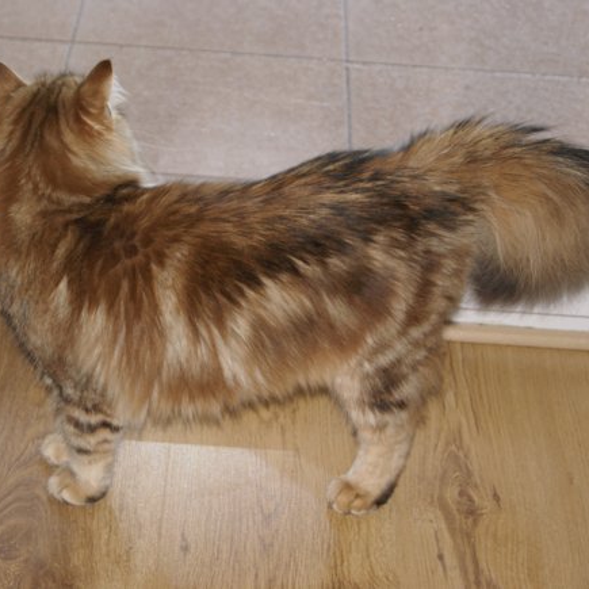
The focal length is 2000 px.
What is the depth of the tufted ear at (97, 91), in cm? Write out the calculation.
Edge pixels: (102, 60), (95, 118)
Physical size ≈ 4.6 cm
Size in pixels = √((102 − 95)² + (118 − 60)²) = 58 px
Distance from the camera = focal length × physical size ÷ size in pixels = 2000 × 4.6 ÷ 58 = 158.6 cm
